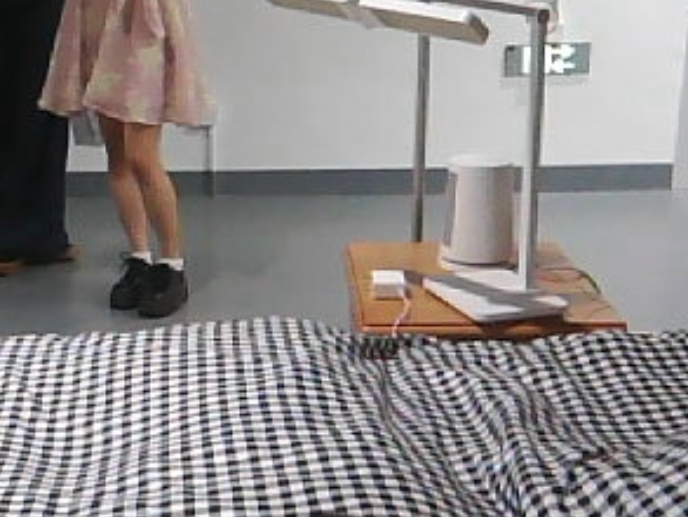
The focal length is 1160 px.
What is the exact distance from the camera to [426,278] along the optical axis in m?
1.927

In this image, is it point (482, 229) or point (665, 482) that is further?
point (482, 229)

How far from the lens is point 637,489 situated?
3.163 ft

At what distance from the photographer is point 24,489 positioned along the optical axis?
106.1 centimetres

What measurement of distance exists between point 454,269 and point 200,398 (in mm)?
834

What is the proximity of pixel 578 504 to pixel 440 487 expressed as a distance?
0.412 feet

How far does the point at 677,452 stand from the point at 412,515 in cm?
23.5

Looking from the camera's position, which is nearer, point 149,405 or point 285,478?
point 285,478

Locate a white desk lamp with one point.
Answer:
(398,12)

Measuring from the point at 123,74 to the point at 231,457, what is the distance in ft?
7.315

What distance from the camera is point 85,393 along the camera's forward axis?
1.275 meters

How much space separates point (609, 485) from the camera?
39.21 inches

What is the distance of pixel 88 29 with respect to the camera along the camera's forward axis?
125.20 inches

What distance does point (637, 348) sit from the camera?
4.871 feet

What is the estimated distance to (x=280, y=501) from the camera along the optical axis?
98.1cm

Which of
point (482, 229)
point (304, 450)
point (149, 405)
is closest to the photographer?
point (304, 450)

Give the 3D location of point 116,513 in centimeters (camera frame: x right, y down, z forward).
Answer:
(-19.9, 22.3, 99.7)

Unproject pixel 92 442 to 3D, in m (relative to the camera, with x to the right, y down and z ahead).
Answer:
(-0.256, 0.188, 1.160)
